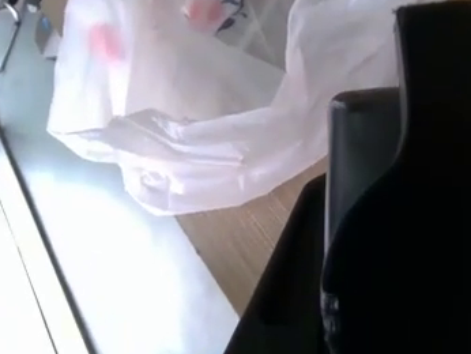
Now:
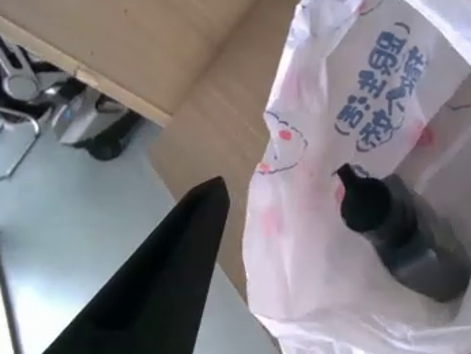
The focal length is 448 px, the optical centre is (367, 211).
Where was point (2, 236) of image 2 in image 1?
[8, 130]
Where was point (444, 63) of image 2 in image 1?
out of view
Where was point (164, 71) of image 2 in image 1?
out of view
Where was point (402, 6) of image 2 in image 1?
out of view
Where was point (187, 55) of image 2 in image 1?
out of view
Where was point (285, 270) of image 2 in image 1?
[106, 90]
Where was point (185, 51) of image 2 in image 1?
out of view
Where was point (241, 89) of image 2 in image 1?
out of view
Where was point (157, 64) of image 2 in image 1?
out of view
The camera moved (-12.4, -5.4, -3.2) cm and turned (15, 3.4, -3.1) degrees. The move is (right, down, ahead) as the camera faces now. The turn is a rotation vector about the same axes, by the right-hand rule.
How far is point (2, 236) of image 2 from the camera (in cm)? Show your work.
Same point in image 1: (8, 130)
Lens distortion: too large to triangulate
Depth: about 228.3 cm
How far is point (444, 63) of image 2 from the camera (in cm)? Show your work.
Same point in image 1: out of view, so can't triangulate
Depth: about 34.9 cm
